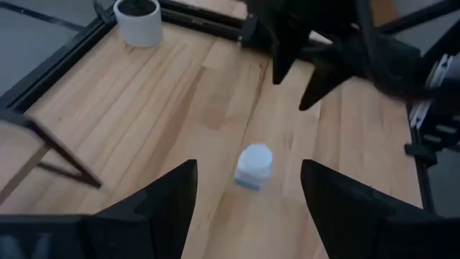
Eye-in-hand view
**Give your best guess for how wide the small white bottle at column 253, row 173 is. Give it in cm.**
5.0 centimeters

